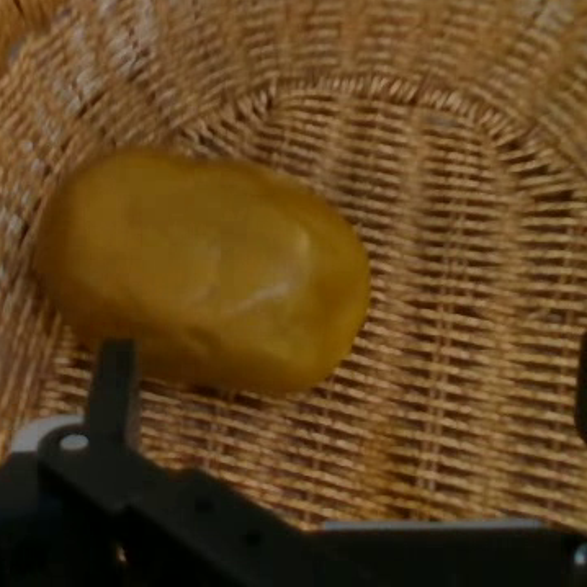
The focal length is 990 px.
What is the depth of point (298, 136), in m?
0.322
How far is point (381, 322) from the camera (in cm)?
29.4
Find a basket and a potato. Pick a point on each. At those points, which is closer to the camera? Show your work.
Basket: pixel (432, 23), depth ≈ 32.2 cm
Potato: pixel (218, 264), depth ≈ 25.3 cm
Comparison: 25.3 < 32.2
Closer: potato
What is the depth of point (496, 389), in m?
0.281
